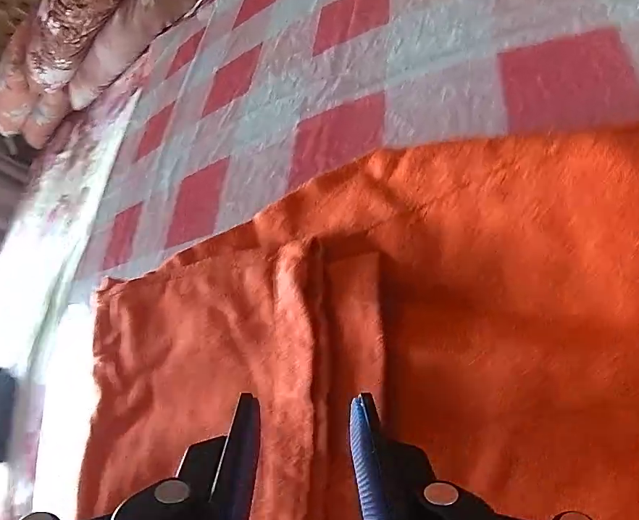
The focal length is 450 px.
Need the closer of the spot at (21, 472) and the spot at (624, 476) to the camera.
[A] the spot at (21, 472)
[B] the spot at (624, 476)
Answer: B
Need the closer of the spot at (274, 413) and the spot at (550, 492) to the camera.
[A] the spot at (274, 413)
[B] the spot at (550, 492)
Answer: B
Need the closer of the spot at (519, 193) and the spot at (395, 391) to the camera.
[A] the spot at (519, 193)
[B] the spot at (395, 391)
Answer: A
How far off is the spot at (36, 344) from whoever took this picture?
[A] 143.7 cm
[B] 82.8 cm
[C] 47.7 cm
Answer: B
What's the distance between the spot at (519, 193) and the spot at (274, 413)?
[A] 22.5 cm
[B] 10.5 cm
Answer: B
